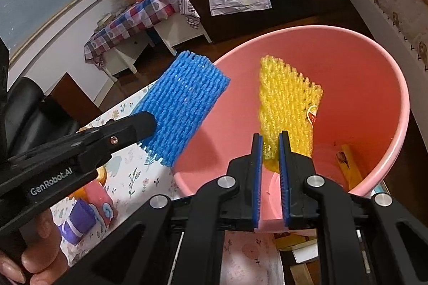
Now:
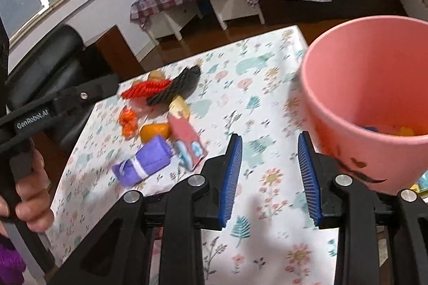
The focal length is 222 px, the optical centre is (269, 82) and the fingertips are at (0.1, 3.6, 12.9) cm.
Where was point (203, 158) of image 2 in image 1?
[114, 218]
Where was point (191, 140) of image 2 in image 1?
[101, 202]
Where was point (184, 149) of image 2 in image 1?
[96, 211]
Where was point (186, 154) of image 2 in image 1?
[99, 216]
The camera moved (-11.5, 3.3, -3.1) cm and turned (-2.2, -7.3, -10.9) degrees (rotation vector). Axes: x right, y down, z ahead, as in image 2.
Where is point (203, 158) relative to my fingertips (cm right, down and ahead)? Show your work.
Same point in image 1: (114, 218)
Lens distortion: too large to triangulate
Depth by eye ≈ 24.6 cm
Right of the camera ≈ -7.9 cm
Down from the camera ≈ 9.1 cm
From the fingertips = (right, down, depth) − fingertips = (-7.9, 9.1, 24.6) − (0.1, 3.6, 12.9) = (-8.0, 5.5, 11.7) cm
If I closed now, would that point be between the fingertips? no
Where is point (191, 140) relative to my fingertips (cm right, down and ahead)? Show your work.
Same point in image 1: (101, 202)
Lens distortion: too large to triangulate
Depth by eye ≈ 24.9 cm
Right of the camera ≈ -9.5 cm
Down from the camera ≈ 7.1 cm
From the fingertips = (right, down, depth) − fingertips = (-9.5, 7.1, 24.9) − (0.1, 3.6, 12.9) = (-9.6, 3.5, 12.0) cm
If I closed now, would that point be between the fingertips? no
